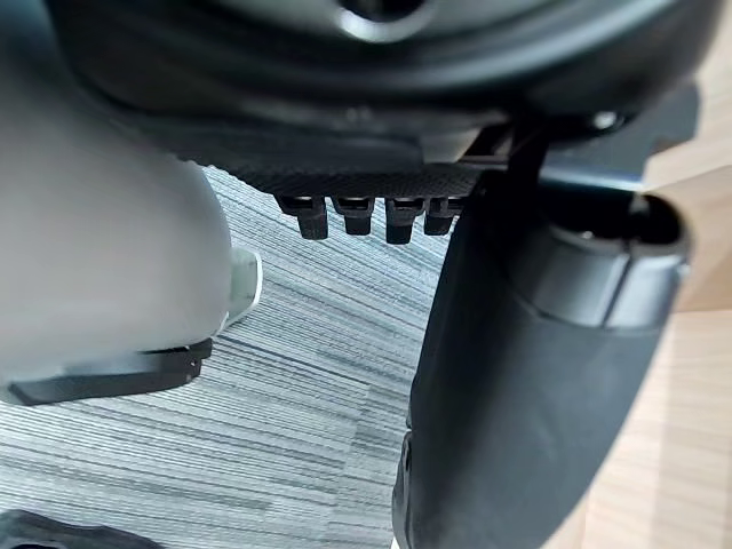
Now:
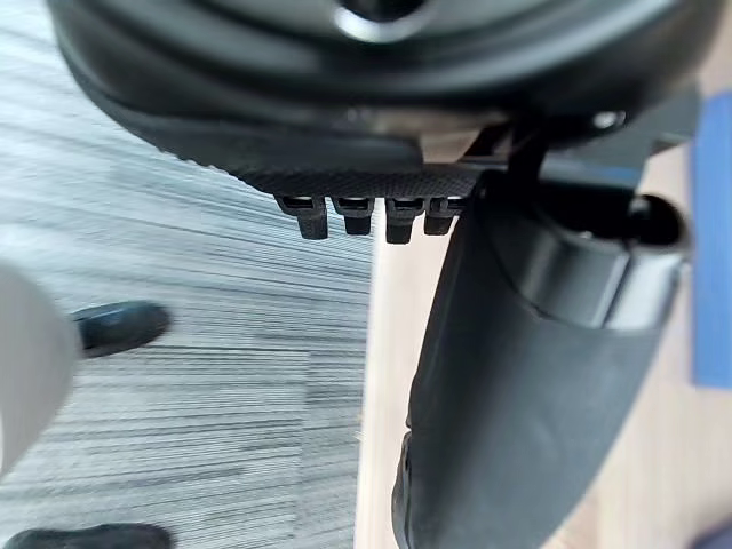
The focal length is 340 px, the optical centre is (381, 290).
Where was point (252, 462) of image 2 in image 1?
[280, 499]
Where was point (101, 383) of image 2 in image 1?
hidden
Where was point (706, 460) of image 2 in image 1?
out of view
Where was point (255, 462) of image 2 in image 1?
[283, 500]
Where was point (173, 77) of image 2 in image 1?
on the gripper
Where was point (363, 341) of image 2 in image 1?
hidden
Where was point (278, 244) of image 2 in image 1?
[366, 261]
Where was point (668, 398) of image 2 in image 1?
out of view
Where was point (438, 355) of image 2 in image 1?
on the gripper
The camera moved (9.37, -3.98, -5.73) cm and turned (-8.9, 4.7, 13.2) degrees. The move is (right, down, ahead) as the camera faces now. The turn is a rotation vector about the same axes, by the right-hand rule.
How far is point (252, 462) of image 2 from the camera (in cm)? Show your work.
In image 1: (280, 499)
Lens distortion: small
Corrected for the turn = (280, 499) rotated by (8.9, -4.7, -13.2) degrees = (301, 455)
Disparity in x = 301 - 252 = 49 px
Pixels from centre = 301 - 381 = -80 px
Depth = (focal length × move right - pixels from centre × move ahead) / disparity = (340 × 9.37 - (-80) × (-5.73)) / 49 = (3185.8 - 458.4) / 49 = 2727.4 / 49 = 55.7 cm
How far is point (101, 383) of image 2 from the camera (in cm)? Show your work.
In image 1: hidden, so can't triangulate
Estimated depth ≈ 47.7 cm
